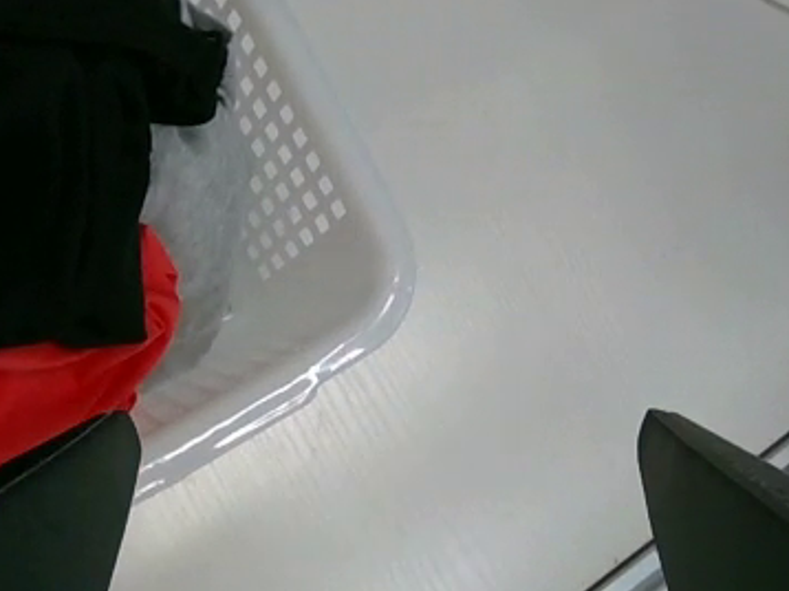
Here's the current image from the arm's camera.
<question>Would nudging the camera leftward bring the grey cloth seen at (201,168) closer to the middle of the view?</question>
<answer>Yes.</answer>
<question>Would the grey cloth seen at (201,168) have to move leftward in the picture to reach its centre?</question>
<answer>No.</answer>
